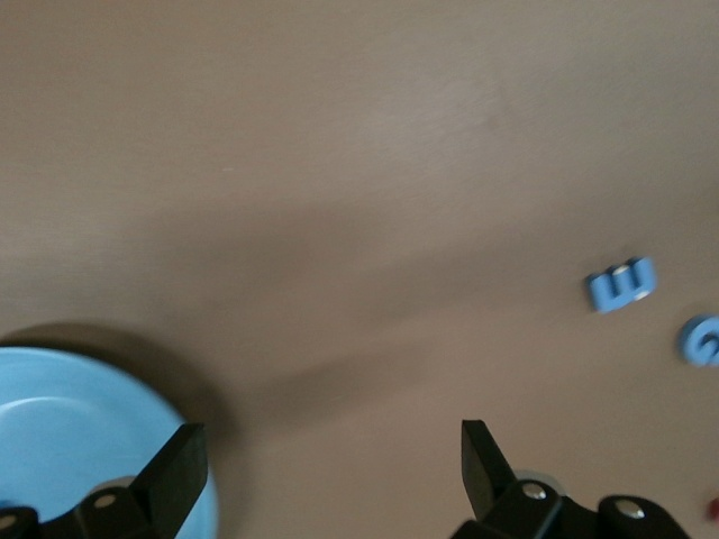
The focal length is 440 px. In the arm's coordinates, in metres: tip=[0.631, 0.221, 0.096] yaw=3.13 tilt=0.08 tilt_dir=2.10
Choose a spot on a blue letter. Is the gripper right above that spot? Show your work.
Blue letter: at (627, 283)
Going straight down, the gripper lands at: (335, 340)
Error right in the image ≈ 0.178 m
Error up in the image ≈ 0.031 m
Image right, in the arm's axes = (cos(yaw), sin(yaw)) = (cos(3.13), sin(3.13)) = (-1.000, 0.012)
Image up, in the arm's axes = (-sin(yaw), cos(yaw)) = (-0.012, -1.000)
Move = error right × image right + error up × image up = 0.178 × (-1.000, 0.012) + 0.031 × (-0.012, -1.000) = (-0.178, -0.029) m
Target = tip + move = (0.631, 0.221) + (-0.178, -0.029) = (0.453, 0.192) m
Length of the move = √((-0.178)² + (-0.029)²) = 0.180 m
Lined up (within 0.02 m)? 0.180 ≥ 0.02, so no
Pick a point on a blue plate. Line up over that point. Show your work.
Blue plate: at (83, 426)
Going straight down, the gripper lands at: (335, 340)
Error right in the image ≈ -0.148 m
Error up in the image ≈ -0.046 m
Image right, in the arm's axes = (cos(yaw), sin(yaw)) = (cos(3.13), sin(3.13)) = (-1.000, 0.012)
Image up, in the arm's axes = (-sin(yaw), cos(yaw)) = (-0.012, -1.000)
Move = error right × image right + error up × image up = -0.148 × (-1.000, 0.012) + (-0.046) × (-0.012, -1.000) = (0.149, 0.044) m
Target = tip + move = (0.631, 0.221) + (0.149, 0.044) = (0.780, 0.265) m
Length of the move = √(0.149² + 0.044²) = 0.155 m
Lined up already (within 0.02 m)? 0.155 ≥ 0.02, so no
